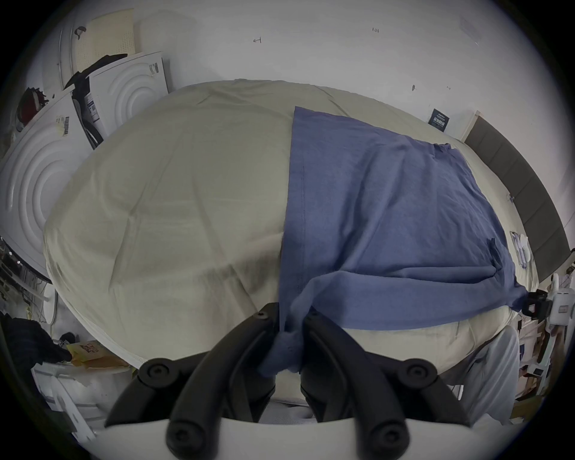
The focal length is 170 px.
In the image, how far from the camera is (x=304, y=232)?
0.577 ft

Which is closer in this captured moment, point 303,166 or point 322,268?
point 322,268

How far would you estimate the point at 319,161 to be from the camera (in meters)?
0.25

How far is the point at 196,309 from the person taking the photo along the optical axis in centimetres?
12.7

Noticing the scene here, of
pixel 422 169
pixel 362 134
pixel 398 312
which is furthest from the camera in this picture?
pixel 362 134

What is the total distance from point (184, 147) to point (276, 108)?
25.1 centimetres

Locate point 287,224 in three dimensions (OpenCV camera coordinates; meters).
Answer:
(0.000, -0.007, 0.180)

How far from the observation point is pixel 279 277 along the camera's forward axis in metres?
0.15

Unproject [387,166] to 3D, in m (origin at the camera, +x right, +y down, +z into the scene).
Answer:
(0.175, -0.113, 0.252)

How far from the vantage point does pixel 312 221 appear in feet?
0.60

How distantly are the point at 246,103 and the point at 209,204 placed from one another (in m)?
0.37

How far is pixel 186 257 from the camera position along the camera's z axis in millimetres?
151

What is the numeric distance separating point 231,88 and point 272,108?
337 millimetres

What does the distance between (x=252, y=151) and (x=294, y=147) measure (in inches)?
2.77

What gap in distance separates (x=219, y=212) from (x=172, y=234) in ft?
0.20

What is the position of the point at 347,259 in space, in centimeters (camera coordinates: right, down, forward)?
(5.9, 2.8, 15.9)

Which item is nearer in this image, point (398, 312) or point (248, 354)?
point (248, 354)

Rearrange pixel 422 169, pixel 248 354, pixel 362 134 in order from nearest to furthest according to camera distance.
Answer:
pixel 248 354 < pixel 422 169 < pixel 362 134

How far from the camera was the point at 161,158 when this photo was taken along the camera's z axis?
0.24 metres

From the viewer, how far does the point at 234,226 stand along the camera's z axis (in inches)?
6.90

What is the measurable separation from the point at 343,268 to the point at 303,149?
203mm

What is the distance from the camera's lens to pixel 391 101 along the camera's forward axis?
2.411 feet

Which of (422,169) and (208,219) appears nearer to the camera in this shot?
(208,219)
